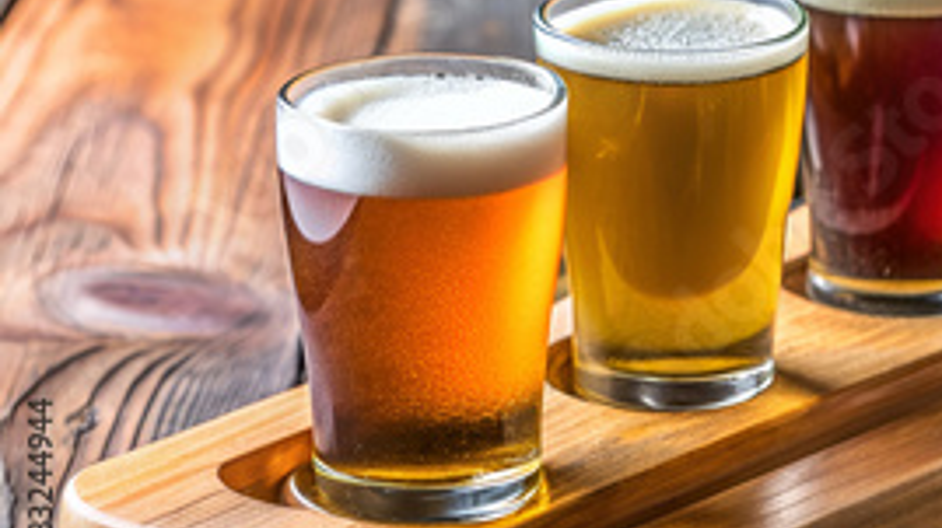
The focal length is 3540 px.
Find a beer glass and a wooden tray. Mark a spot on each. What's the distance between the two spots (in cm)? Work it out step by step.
Beer glass: pixel (425, 277), depth ~ 75.4 cm
Wooden tray: pixel (873, 428), depth ~ 83.9 cm
Gap across the image ~ 10.2 cm
Depth gap = 83.9 - 75.4 = 8.5 cm
Total distance = sqrt(gap across the image**2 + depth gap**2) = sqrt(10.2**2 + 8.5**2) = 13.3 cm
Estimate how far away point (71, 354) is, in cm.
89.4
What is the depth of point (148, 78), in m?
1.112
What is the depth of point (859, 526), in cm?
78.0
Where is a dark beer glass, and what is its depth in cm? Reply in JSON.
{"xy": [905, 99], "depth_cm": 85.9}
